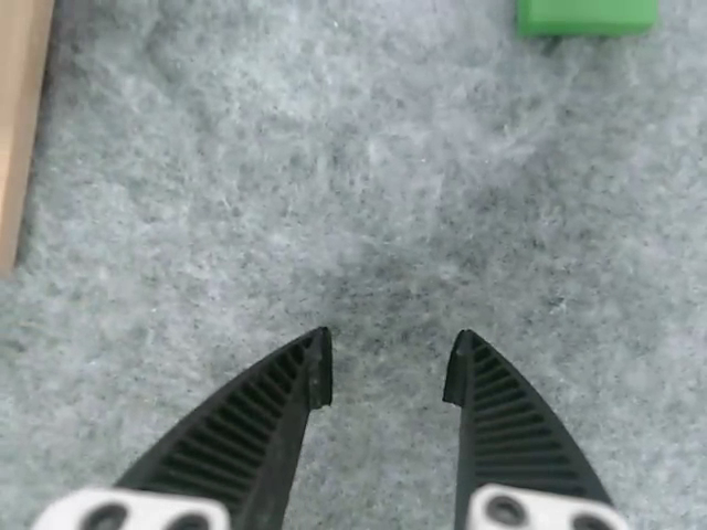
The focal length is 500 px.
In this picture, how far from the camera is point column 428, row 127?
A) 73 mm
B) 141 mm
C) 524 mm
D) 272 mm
B
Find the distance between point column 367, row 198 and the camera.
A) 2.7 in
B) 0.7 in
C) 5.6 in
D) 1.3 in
C
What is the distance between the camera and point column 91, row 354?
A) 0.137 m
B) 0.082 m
A
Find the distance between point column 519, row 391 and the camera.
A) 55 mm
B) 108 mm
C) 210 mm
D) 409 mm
B
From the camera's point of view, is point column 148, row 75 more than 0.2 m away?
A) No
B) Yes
A
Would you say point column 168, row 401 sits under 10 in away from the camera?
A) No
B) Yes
B
